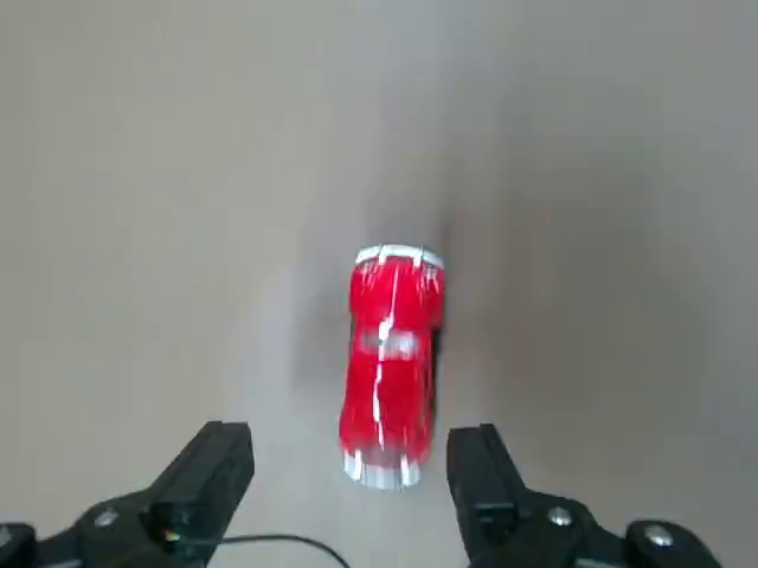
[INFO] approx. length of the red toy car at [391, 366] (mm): 118
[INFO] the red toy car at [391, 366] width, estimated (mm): 43
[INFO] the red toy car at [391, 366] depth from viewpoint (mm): 214
